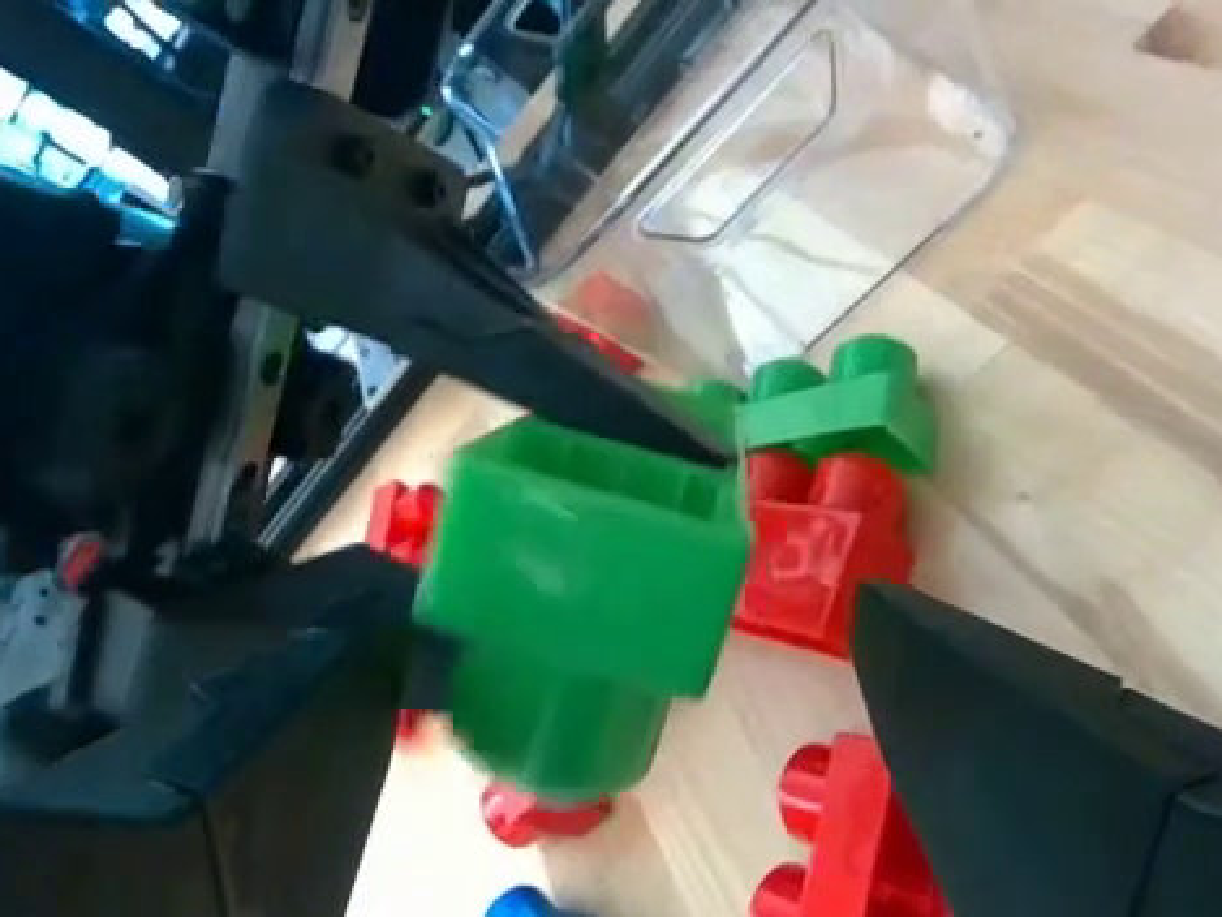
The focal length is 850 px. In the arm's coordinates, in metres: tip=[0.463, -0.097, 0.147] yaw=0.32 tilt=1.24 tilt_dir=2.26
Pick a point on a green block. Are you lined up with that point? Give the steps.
Green block: at (855, 415)
Where the gripper would land if lowered vertically: (642, 625)
Offset right in the picture ≈ -0.006 m (measured parallel to the ground, though from here the point appears right of the landing spot)
Offset up in the picture ≈ 0.123 m
Picture right, in the arm's axes = (cos(yaw), sin(yaw)) = (cos(0.32), sin(0.32)) = (0.949, 0.315)
Picture up, in the arm's axes = (-sin(yaw), cos(yaw)) = (-0.315, 0.949)
Move = offset right × picture right + offset up × picture up = -0.006 × (0.949, 0.315) + 0.123 × (-0.315, 0.949) = (-0.044, 0.115) m
Goal = tip + move = (0.463, -0.097) + (-0.044, 0.115) = (0.419, 0.018) m
Length of the move = √((-0.044)² + 0.115²) = 0.123 m
Lined up (within 0.02 m)? 0.123 ≥ 0.02, so no
